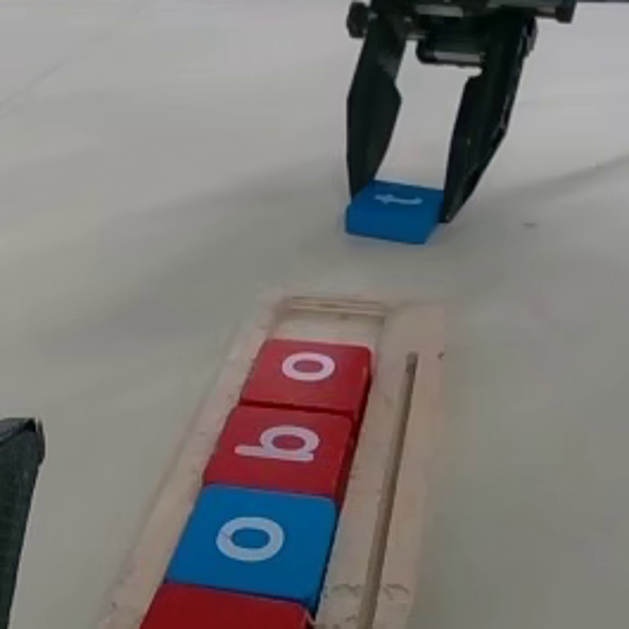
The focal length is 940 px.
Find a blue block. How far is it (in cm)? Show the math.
Pixel: (252, 542)
Endpoints: (186, 526), (325, 555)
Size in pixels = √((325 - 186)² + (555 - 526)²) = 142 px
Actual size ≈ 3.0 cm
Distance from the camera = focal length × actual size / size in pixels = 940 × 3.0 / 142 = 19.9 cm
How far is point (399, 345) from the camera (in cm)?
26.5
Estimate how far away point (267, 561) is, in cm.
18.5
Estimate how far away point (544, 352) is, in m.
0.272
